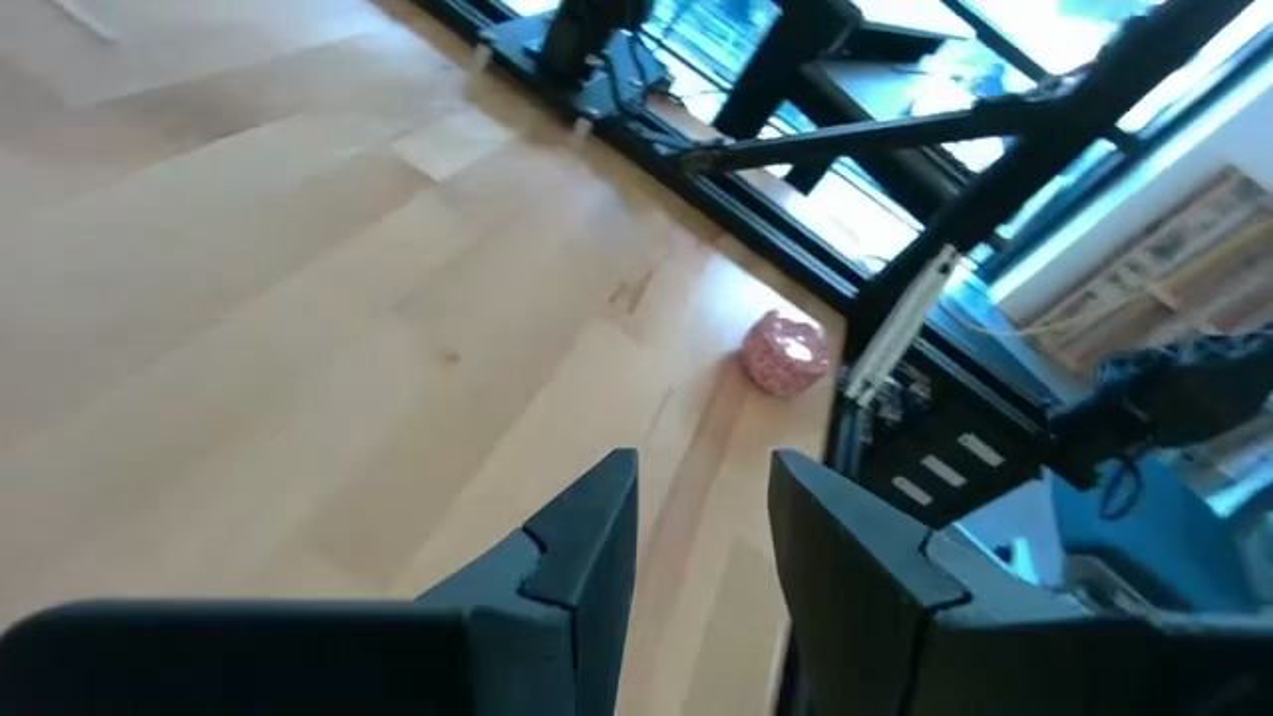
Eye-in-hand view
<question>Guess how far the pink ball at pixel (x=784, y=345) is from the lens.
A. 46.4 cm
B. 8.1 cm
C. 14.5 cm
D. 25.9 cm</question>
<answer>A</answer>
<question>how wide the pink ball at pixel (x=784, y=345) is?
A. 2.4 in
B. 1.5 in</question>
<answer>A</answer>
